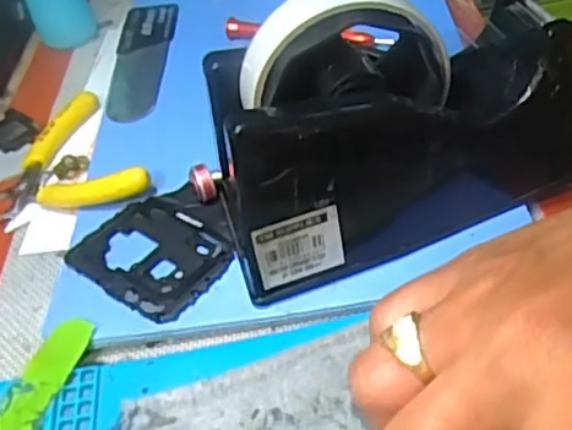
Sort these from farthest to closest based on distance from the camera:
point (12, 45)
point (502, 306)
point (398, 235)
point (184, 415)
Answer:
point (12, 45), point (398, 235), point (184, 415), point (502, 306)

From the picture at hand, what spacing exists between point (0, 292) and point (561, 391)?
256 millimetres

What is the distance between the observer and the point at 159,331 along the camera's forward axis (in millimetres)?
296

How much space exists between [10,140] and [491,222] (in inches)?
10.15

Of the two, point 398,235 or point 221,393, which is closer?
point 221,393

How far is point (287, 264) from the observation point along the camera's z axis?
11.23 inches

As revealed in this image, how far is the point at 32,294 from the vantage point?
33.3 cm

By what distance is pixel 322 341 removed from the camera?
0.919 ft

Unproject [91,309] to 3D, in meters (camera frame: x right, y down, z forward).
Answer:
(-0.077, 0.037, 0.307)

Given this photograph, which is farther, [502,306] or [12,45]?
[12,45]

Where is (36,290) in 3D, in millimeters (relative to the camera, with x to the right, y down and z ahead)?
(-108, 31, 333)

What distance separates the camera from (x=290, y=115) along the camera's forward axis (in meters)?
0.250

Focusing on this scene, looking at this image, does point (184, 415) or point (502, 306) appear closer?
point (502, 306)

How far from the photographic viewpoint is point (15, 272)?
0.344 m

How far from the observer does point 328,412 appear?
0.264 m

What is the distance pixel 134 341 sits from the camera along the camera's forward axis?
298 mm

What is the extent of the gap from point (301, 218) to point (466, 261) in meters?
0.076

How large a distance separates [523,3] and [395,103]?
0.280ft

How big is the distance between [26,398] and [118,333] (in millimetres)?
37

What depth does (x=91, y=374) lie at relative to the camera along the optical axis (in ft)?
0.944

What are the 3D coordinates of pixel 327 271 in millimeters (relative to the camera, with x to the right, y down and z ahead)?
(18, 23, 294)

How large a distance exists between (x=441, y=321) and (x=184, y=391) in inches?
4.61

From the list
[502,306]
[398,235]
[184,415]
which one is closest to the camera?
[502,306]
